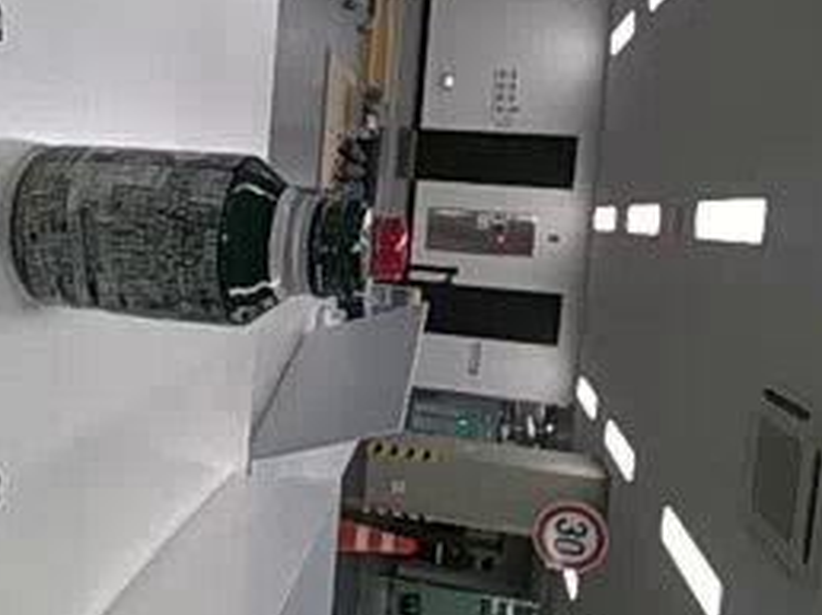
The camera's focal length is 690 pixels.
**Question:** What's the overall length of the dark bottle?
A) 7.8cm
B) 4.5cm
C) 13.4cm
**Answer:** C)

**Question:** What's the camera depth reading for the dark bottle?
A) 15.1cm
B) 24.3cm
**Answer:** B)

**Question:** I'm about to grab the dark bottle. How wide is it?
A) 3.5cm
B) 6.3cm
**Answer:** B)

